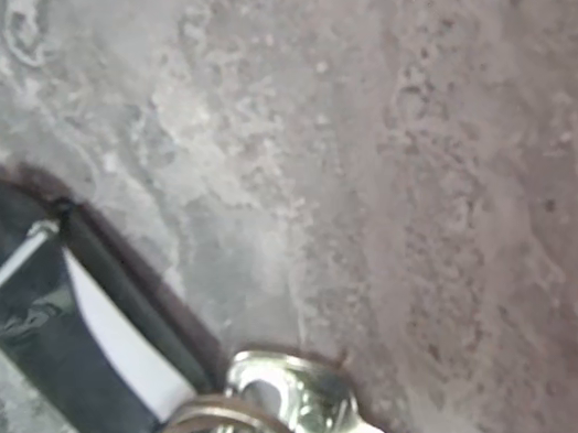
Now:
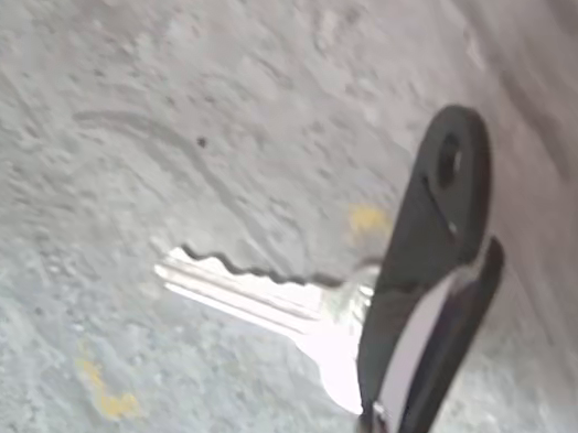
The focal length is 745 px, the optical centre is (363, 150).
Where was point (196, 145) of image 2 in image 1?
out of view
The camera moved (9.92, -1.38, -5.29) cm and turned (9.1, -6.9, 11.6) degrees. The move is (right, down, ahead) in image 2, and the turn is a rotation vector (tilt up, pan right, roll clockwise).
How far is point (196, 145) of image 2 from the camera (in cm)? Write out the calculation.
In image 1: out of view, so can't triangulate
Depth by eye ≈ 12.8 cm
